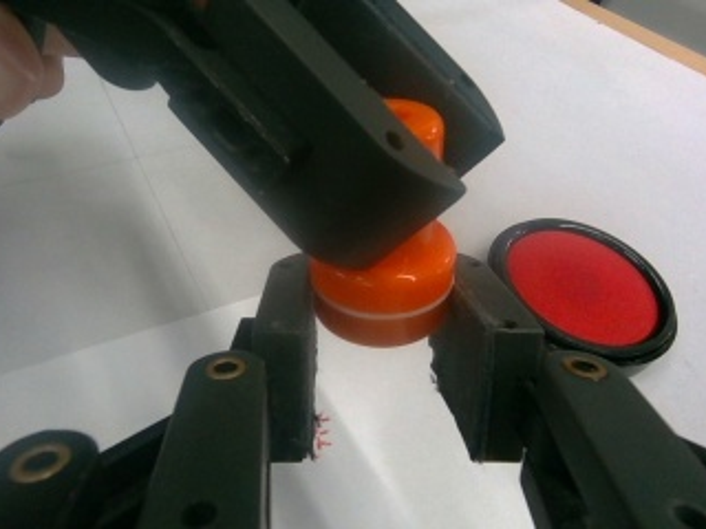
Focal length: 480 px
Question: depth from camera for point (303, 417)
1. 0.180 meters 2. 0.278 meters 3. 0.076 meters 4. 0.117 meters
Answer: 3

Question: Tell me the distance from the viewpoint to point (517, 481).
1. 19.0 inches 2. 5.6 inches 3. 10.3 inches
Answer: 2

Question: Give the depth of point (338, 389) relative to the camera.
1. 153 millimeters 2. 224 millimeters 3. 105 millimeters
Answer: 1

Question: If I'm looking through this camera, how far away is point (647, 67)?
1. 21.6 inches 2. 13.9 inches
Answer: 2

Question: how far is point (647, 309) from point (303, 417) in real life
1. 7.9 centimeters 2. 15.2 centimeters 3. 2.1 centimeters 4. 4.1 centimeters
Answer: 2

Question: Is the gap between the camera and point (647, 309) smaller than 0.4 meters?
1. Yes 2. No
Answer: 1

